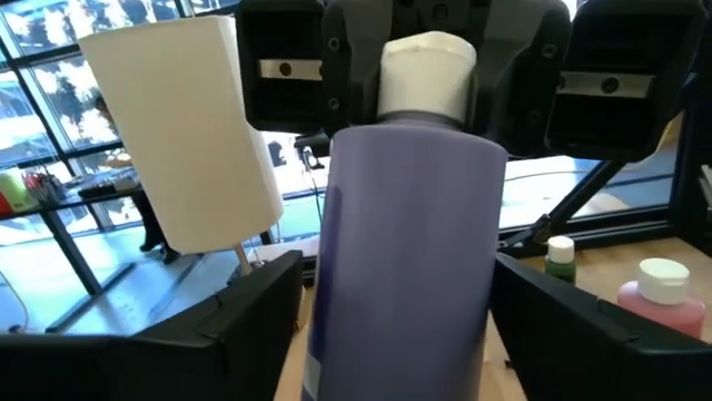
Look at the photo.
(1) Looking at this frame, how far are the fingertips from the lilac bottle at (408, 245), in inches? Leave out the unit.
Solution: 1.0
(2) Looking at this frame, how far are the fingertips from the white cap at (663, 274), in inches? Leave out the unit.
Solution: 9.9
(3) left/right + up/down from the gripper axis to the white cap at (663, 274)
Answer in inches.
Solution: 8.0 right, then 3.0 down
